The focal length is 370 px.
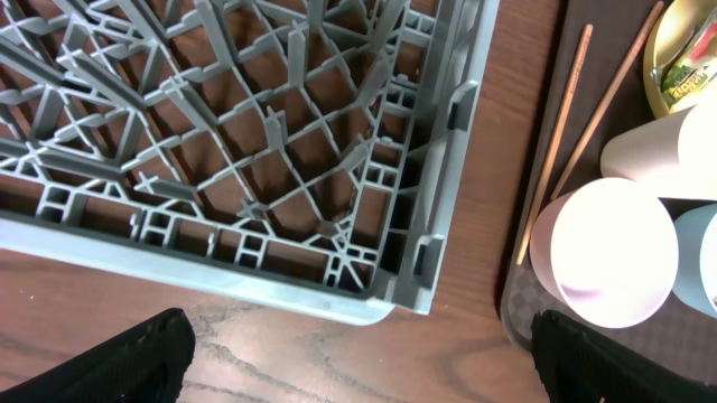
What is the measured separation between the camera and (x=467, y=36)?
0.794 ft

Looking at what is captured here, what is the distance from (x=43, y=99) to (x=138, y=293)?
152 mm

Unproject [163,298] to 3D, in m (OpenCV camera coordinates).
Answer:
(-0.149, 0.072, 0.272)

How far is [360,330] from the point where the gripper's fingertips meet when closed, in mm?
215

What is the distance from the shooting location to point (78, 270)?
0.262m

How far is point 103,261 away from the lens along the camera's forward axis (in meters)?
0.239

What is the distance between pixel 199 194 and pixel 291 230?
75 millimetres

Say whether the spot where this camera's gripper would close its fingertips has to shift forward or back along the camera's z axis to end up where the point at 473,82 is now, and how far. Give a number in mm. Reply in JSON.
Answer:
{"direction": "forward", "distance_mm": 123}

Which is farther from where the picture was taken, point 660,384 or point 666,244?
point 666,244

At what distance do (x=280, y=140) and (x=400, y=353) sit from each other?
0.198m

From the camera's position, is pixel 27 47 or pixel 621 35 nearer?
pixel 27 47

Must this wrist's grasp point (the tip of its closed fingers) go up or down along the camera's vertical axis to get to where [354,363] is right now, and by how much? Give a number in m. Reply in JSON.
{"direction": "down", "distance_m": 0.098}

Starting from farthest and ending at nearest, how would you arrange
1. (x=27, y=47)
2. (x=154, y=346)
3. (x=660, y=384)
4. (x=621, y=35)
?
(x=621, y=35), (x=27, y=47), (x=154, y=346), (x=660, y=384)

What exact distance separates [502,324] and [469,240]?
80 millimetres

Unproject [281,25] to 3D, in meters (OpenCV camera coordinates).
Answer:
(-0.064, -0.143, 0.292)

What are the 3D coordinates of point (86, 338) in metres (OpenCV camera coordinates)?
(-0.199, 0.099, 0.261)

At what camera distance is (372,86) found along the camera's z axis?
25.4cm

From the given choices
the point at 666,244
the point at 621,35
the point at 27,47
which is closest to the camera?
the point at 27,47

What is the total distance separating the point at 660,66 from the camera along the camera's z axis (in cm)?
34.4

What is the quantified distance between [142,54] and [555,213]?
0.348 meters

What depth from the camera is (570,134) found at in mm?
339

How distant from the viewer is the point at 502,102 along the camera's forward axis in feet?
1.090

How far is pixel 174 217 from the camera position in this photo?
0.263m

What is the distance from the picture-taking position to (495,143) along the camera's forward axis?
12.95 inches

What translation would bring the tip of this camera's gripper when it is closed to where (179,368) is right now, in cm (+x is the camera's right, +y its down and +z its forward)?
(-4.7, 1.1, 0.1)

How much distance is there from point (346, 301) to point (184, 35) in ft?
0.791

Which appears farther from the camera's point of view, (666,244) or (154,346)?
(666,244)
